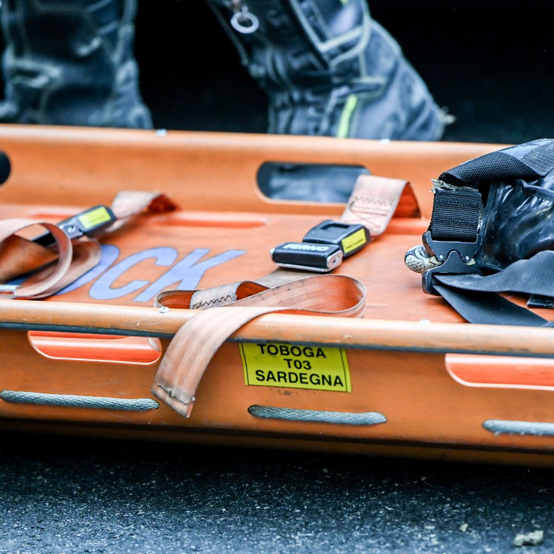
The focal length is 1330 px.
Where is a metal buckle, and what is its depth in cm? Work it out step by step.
Location: (449, 259)
Opposite edges: (422, 273), (481, 242)
Apparent size = √((481 − 422)² + (273 − 242)²) = 67 px
Physical size ≈ 6.7 cm
Depth = focal length × physical size ÷ apparent size = 1330 × 6.7 ÷ 67 = 133.0 cm
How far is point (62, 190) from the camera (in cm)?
170.7
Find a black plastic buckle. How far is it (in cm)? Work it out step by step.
Location: (322, 247)
Opposite edges: (273, 261), (369, 232)
Apparent size = √((369 − 273)² + (261 − 232)²) = 100 px
Physical size ≈ 10.8 cm
Depth = focal length × physical size ÷ apparent size = 1330 × 10.8 ÷ 100 = 143.6 cm
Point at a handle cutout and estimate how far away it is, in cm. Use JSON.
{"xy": [517, 372], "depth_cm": 116.4}
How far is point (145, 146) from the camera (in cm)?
167.5
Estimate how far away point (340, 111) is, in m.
1.791
